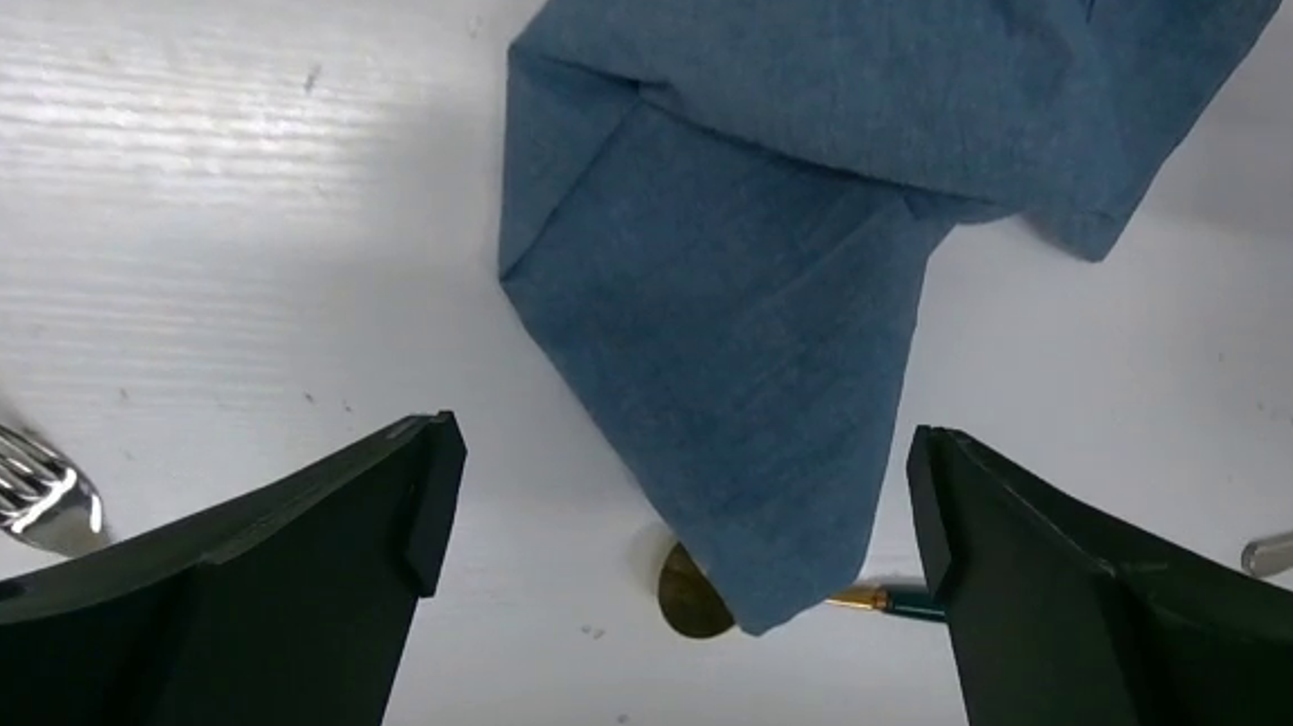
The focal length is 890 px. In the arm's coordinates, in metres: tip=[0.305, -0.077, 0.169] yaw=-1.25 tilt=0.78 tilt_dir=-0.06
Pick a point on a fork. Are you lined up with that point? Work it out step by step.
Fork: at (48, 502)
Where the gripper would land if it went straight down: (538, 320)
Offset right in the image ≈ -0.145 m
Offset up in the image ≈ -0.049 m
Image right, in the arm's axes = (cos(yaw), sin(yaw)) = (cos(-1.25), sin(-1.25)) = (0.315, -0.949)
Image up, in the arm's axes = (-sin(yaw), cos(yaw)) = (0.949, 0.315)
Move = offset right × image right + offset up × image up = -0.145 × (0.315, -0.949) + (-0.049) × (0.949, 0.315) = (-0.092, 0.122) m
Target = tip + move = (0.305, -0.077) + (-0.092, 0.122) = (0.213, 0.045) m
Distance to move = √((-0.092)² + 0.122²) = 0.153 m
Lined up (within 0.02 m)? 0.153 ≥ 0.02, so no
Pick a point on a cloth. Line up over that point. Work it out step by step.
Cloth: at (862, 25)
Where the gripper would land if it went straight down: (538, 320)
Offset right in the image ≈ 0.099 m
Offset up in the image ≈ 0.095 m
Image right, in the arm's axes = (cos(yaw), sin(yaw)) = (cos(-1.25), sin(-1.25)) = (0.315, -0.949)
Image up, in the arm's axes = (-sin(yaw), cos(yaw)) = (0.949, 0.315)
Move = offset right × image right + offset up × image up = 0.099 × (0.315, -0.949) + 0.095 × (0.949, 0.315) = (0.121, -0.064) m
Target = tip + move = (0.305, -0.077) + (0.121, -0.064) = (0.426, -0.141) m
Distance to move = √(0.121² + (-0.064)²) = 0.137 m
Lined up to begin with (within 0.02 m)? 0.137 ≥ 0.02, so no
